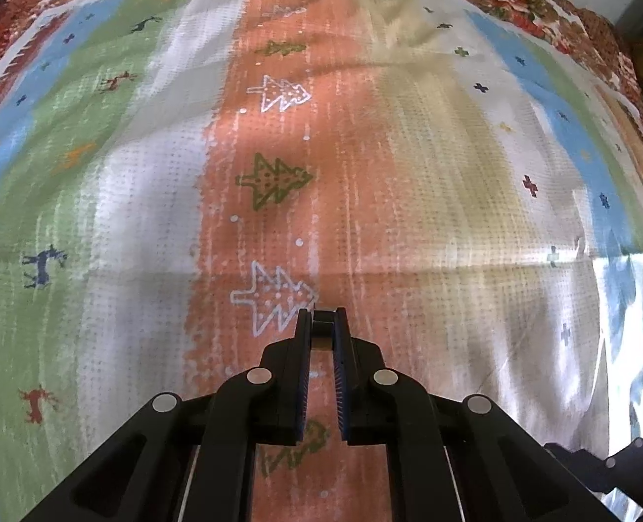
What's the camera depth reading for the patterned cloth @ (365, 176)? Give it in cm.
17.3
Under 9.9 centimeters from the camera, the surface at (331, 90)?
no
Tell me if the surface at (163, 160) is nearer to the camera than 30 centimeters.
yes
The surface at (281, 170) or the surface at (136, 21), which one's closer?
surface at (281, 170)
